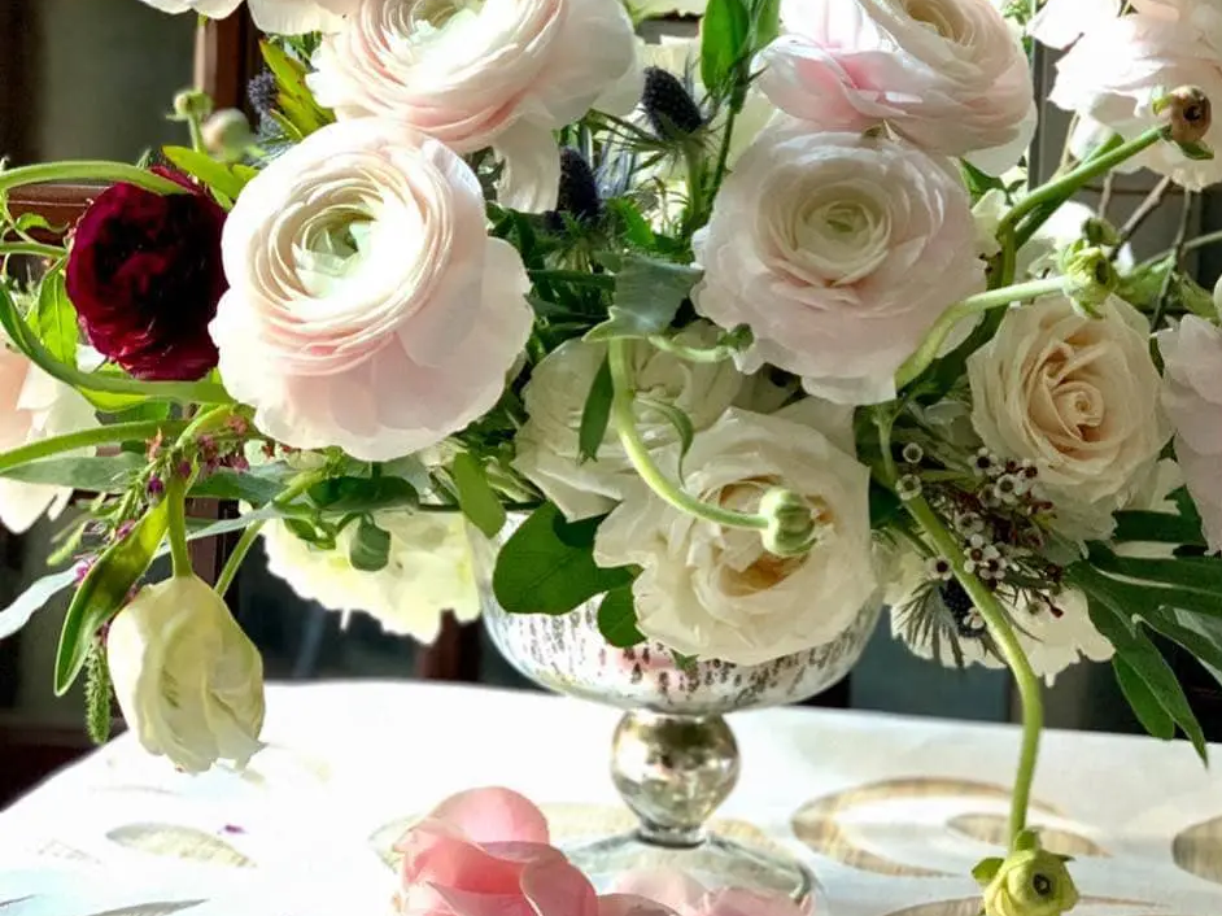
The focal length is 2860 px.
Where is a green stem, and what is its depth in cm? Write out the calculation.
Location: (1007, 651)
Opposite edges: (920, 498), (1024, 828)
Size in the image = sqrt((1024 - 920)^2 + (828 - 498)^2) = 346 px
Actual size ≈ 12.5 cm
Distance from the camera = focal length * actual size / size in the image = 2860 * 12.5 / 346 = 103.3 cm
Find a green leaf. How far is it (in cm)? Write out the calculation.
Location: (105, 592)
Opposite edges: (53, 690), (164, 498)
Size in the image = sqrt((164 - 53)^2 + (690 - 498)^2) = 222 px
Actual size ≈ 8.0 cm
Distance from the camera = focal length * actual size / size in the image = 2860 * 8.0 / 222 = 103.1 cm
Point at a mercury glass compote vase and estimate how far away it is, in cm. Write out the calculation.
Location: (672, 738)
Opposite edges: (487, 598), (812, 879)
Size in the image = sqrt((812 - 487)^2 + (879 - 598)^2) = 430 px
Actual size ≈ 19.0 cm
Distance from the camera = focal length * actual size / size in the image = 2860 * 19.0 / 430 = 126.4 cm
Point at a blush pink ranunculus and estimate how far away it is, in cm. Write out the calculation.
Location: (366, 296)
Opposite edges: (357, 122), (376, 459)
Size in the image = sqrt((376 - 357)^2 + (459 - 122)^2) = 338 px
Actual size ≈ 11.5 cm
Distance from the camera = focal length * actual size / size in the image = 2860 * 11.5 / 338 = 97.3 cm
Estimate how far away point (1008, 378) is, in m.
1.064
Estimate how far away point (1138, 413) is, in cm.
106.6
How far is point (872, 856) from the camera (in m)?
1.341
